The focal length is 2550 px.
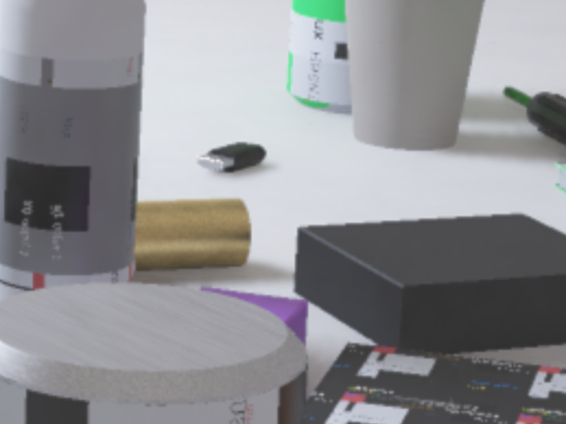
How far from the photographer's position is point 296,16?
1.300 metres

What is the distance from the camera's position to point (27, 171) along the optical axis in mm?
884

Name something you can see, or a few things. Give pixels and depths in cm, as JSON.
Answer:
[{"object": "cup", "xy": [411, 46], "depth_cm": 120.3}, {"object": "bottle", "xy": [68, 90], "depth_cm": 87.4}]

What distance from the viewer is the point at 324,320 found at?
0.934 meters

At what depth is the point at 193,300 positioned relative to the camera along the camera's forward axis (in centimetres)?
50.6

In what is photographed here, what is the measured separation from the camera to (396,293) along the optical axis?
0.890m
